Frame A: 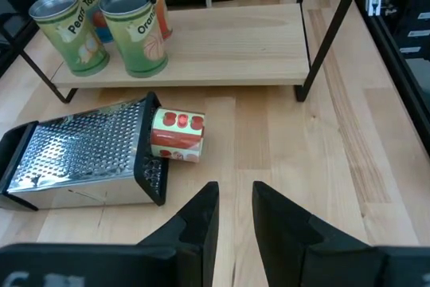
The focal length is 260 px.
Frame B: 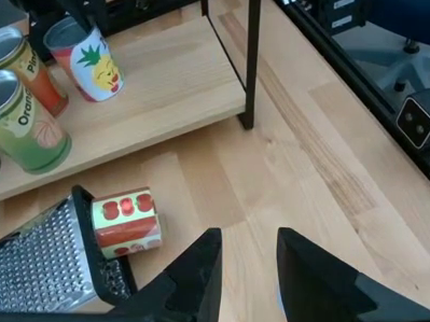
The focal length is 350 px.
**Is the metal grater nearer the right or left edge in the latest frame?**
left

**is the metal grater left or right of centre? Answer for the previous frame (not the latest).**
left

